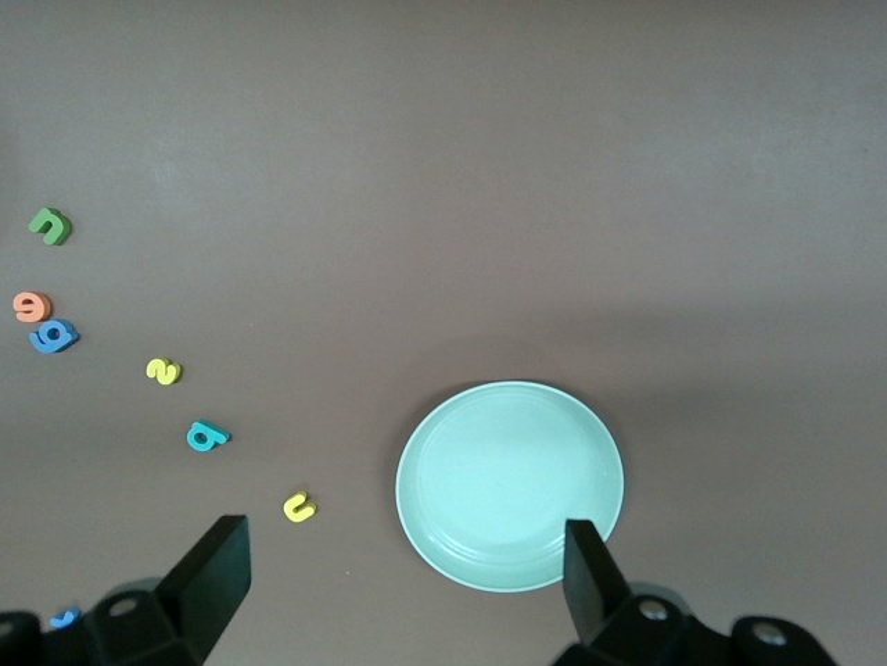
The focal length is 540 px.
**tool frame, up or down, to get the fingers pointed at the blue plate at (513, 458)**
down

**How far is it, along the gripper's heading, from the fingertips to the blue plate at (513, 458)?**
12.1 inches

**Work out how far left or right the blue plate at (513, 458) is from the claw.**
right by 2.9 inches

